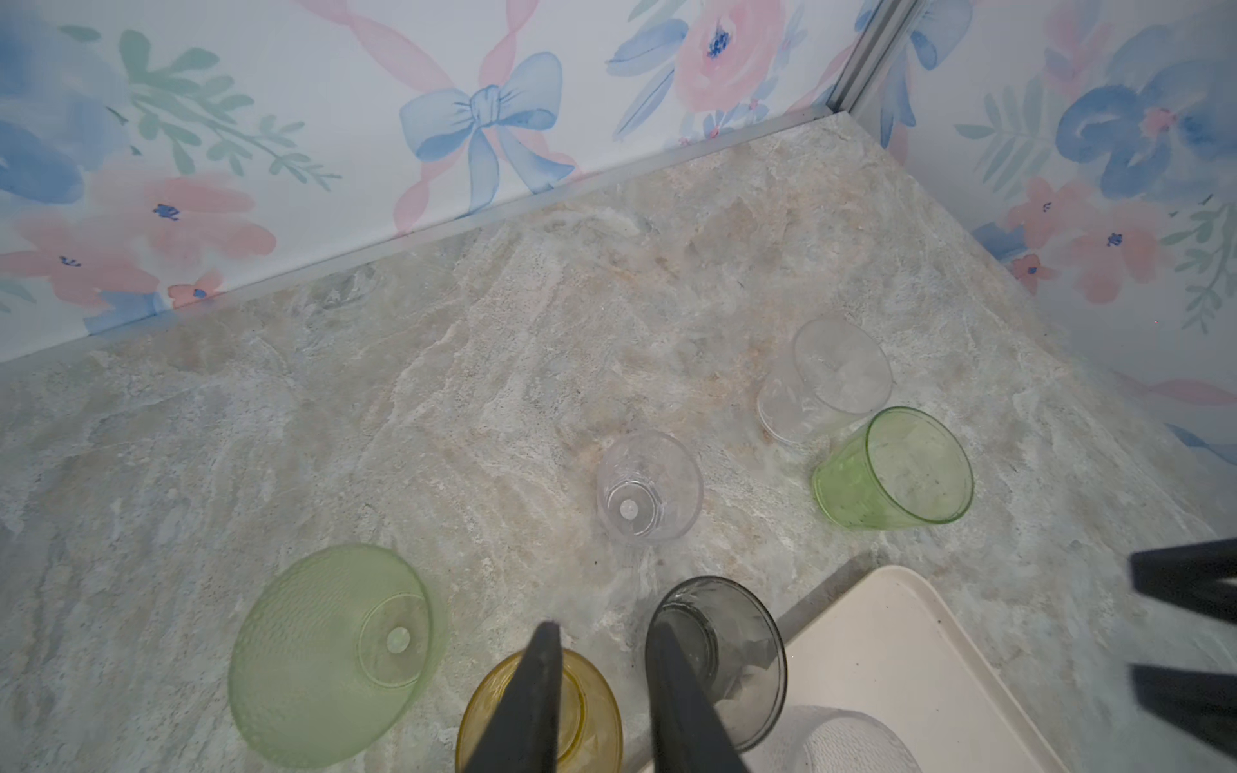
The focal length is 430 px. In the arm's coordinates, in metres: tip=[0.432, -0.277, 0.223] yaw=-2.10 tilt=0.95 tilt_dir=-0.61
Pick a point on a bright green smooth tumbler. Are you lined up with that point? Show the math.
Bright green smooth tumbler: at (861, 495)
Going straight down, the gripper lands at: (567, 641)
Offset right in the picture ≈ 0.187 m
Offset up in the picture ≈ 0.078 m
Picture right, in the arm's axes = (cos(yaw), sin(yaw)) = (cos(-2.10), sin(-2.10)) = (-0.505, -0.863)
Picture up, in the arm's axes = (-sin(yaw), cos(yaw)) = (0.863, -0.505)
Move = offset right × picture right + offset up × picture up = 0.187 × (-0.505, -0.863) + 0.078 × (0.863, -0.505) = (-0.027, -0.201) m
Target = tip + move = (0.432, -0.277) + (-0.027, -0.201) = (0.405, -0.478) m
Distance to move = √((-0.027)² + (-0.201)²) = 0.203 m
Lined up (within 0.02 m)? 0.203 ≥ 0.02, so no
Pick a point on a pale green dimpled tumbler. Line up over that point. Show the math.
Pale green dimpled tumbler: at (375, 623)
Going straight down, the gripper lands at: (567, 641)
Offset right in the picture ≈ -0.119 m
Offset up in the picture ≈ 0.010 m
Picture right, in the arm's axes = (cos(yaw), sin(yaw)) = (cos(-2.10), sin(-2.10)) = (-0.505, -0.863)
Picture up, in the arm's axes = (-sin(yaw), cos(yaw)) = (0.863, -0.505)
Move = offset right × picture right + offset up × picture up = -0.119 × (-0.505, -0.863) + 0.010 × (0.863, -0.505) = (0.069, 0.098) m
Target = tip + move = (0.432, -0.277) + (0.069, 0.098) = (0.501, -0.179) m
Distance to move = √(0.069² + 0.098²) = 0.120 m
Lined up already (within 0.02 m)? 0.120 ≥ 0.02, so no
